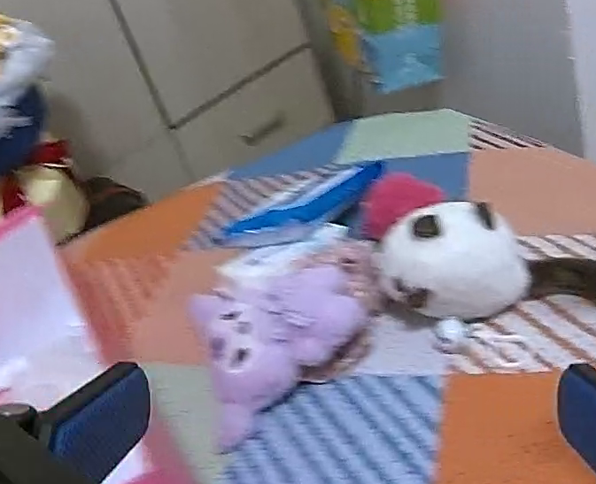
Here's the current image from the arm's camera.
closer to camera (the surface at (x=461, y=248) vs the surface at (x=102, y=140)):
The surface at (x=461, y=248)
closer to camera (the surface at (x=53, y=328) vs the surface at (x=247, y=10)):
The surface at (x=53, y=328)
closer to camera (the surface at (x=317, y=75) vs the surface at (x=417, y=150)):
The surface at (x=417, y=150)
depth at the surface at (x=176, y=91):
1168 millimeters
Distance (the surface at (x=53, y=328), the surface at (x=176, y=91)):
759 millimeters
